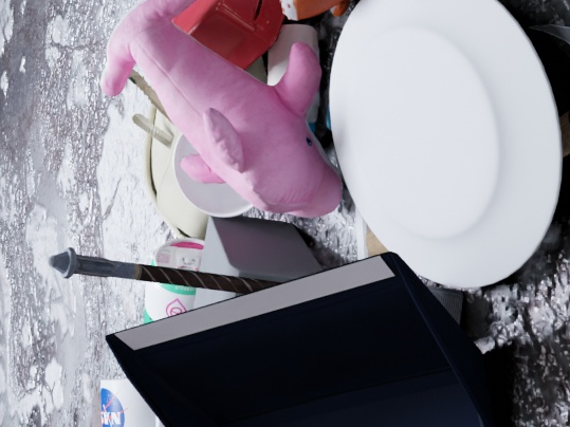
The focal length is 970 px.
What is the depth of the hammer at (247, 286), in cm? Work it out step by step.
Edge pixels: (48, 259), (462, 307)
Real size parallel to the image plane: about 31.2 cm
Apparent size = sqrt((462 - 48)^2 + (307 - 259)^2) = 417 px
Distance = focal length * real size / apparent size = 970 * 31.2 / 417 = 72.6 cm
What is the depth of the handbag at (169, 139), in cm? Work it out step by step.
Edge pixels: (263, 57), (181, 235)
Real size parallel to the image plane: about 21.9 cm
Apparent size = sqrt((263 - 181)^2 + (235 - 57)^2) = 196 px
Distance = focal length * real size / apparent size = 970 * 21.9 / 196 = 108.4 cm
